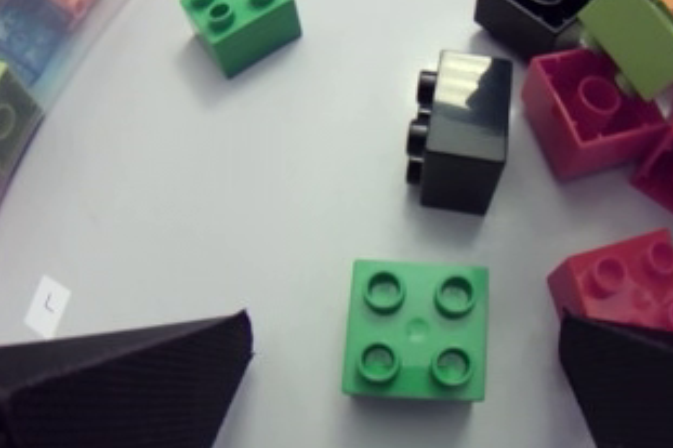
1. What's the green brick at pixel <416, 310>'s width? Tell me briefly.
About 3.1 centimeters.
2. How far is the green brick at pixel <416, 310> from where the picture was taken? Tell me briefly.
That's 10.8 centimeters.
